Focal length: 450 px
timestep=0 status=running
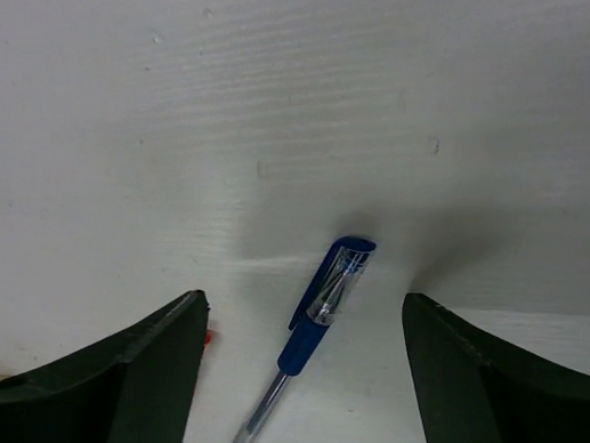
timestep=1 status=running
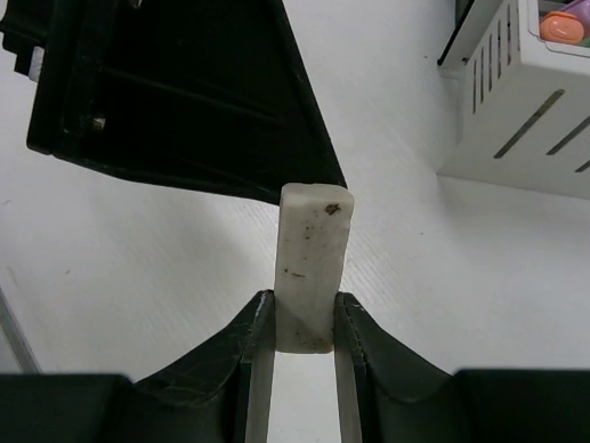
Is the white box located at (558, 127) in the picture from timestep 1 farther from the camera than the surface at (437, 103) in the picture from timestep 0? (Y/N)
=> Y
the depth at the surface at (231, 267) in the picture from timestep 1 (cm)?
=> approx. 31.4 centimetres
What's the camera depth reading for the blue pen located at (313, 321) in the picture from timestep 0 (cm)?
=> approx. 15.6 centimetres
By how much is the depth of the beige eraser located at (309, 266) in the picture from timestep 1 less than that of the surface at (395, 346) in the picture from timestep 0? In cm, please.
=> 2.2 centimetres
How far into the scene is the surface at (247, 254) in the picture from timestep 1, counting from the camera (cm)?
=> approx. 31.9 centimetres
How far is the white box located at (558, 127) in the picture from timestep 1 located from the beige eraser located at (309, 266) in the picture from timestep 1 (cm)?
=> approx. 22.7 centimetres
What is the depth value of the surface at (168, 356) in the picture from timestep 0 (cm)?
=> approx. 11.1 centimetres
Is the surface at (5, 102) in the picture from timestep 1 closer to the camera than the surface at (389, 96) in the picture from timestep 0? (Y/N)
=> N
